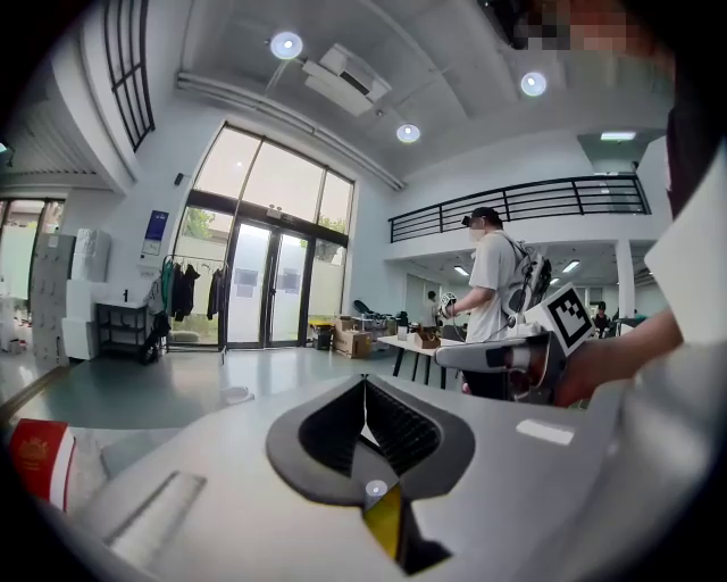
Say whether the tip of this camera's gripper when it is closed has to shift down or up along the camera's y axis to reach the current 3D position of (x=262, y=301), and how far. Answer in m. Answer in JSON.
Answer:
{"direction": "down", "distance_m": 0.187}

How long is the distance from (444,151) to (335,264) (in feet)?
13.853

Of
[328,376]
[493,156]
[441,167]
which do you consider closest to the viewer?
[328,376]

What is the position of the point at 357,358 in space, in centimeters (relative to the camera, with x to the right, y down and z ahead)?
(-10.5, 136.1, 321.2)

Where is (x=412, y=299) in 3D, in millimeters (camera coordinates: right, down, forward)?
(1704, 347, 5658)

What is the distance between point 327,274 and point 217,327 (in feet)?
8.258

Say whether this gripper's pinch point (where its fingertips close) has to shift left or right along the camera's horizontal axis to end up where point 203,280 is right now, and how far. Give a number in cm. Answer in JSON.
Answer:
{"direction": "left", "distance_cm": 268.9}

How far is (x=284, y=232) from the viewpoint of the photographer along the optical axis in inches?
129.06

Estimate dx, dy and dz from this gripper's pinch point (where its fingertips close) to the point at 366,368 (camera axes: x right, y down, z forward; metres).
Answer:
(0.055, 1.294, 2.627)

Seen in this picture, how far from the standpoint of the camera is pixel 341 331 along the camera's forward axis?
11.582 ft

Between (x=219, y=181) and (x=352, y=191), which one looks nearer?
(x=219, y=181)

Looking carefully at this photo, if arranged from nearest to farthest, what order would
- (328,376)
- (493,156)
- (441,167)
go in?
1. (328,376)
2. (493,156)
3. (441,167)

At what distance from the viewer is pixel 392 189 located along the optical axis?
15.948 feet

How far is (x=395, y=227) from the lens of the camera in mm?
4830

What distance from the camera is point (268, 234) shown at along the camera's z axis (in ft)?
10.087

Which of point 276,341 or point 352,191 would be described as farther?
point 352,191

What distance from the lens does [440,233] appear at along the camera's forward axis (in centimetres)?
370.1

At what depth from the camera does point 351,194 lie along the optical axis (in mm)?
4412

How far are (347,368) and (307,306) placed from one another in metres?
1.627

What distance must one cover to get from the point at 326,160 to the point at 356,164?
838 mm

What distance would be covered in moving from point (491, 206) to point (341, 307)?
13.419 ft

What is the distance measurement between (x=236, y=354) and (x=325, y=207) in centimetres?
368.7

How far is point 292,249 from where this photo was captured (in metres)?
3.422

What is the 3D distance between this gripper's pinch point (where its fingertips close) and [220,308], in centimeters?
313.4

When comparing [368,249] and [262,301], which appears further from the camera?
[368,249]

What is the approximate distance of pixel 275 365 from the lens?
93.69 inches

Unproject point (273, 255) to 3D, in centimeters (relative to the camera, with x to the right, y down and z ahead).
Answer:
(-177.6, -67.9, 314.6)
